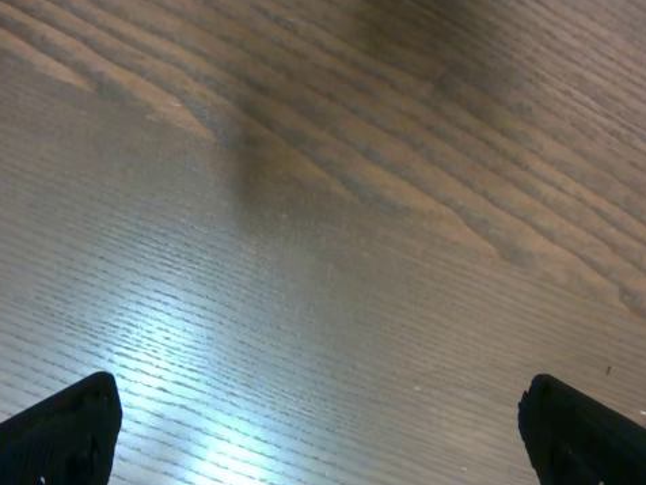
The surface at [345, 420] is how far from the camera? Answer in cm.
24.1cm.
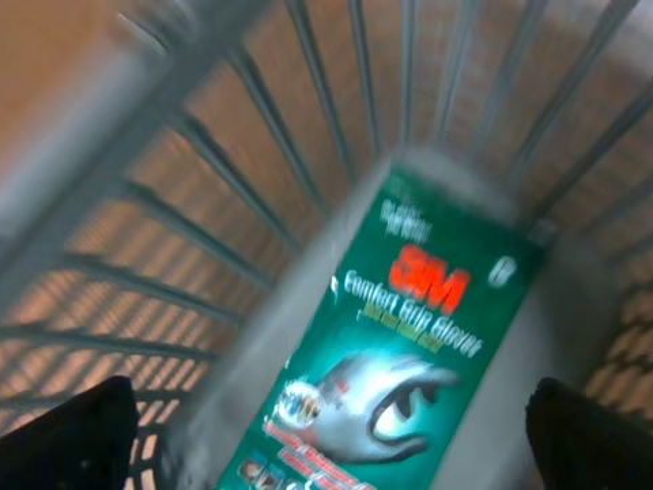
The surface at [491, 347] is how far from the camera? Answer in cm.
33.7cm.
